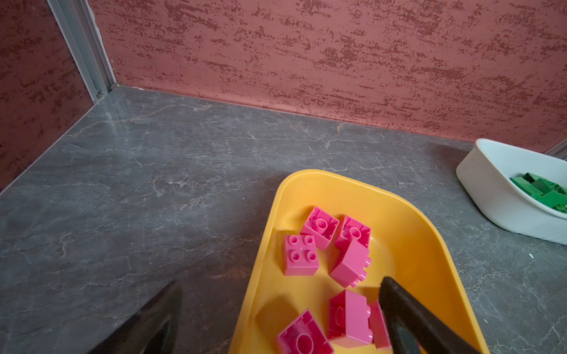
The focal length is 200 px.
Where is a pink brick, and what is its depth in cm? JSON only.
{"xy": [349, 310], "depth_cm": 15.8}
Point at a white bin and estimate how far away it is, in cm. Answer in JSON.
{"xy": [485, 176], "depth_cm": 32.3}
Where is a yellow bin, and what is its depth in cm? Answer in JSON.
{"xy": [410, 256], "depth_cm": 21.1}
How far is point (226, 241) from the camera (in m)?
0.211
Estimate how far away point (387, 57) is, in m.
0.389
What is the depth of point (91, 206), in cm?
20.8
